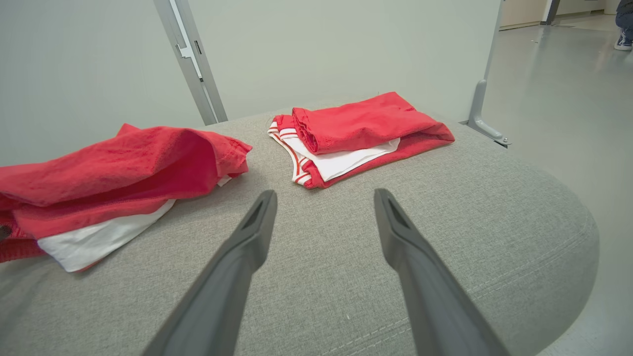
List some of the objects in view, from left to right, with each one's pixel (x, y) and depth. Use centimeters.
1. red folded garment: [136, 171]; 22.1 cm
2. grey partition panel: [262, 56]; 73.2 cm
3. red folded garment: [372, 122]; 33.1 cm

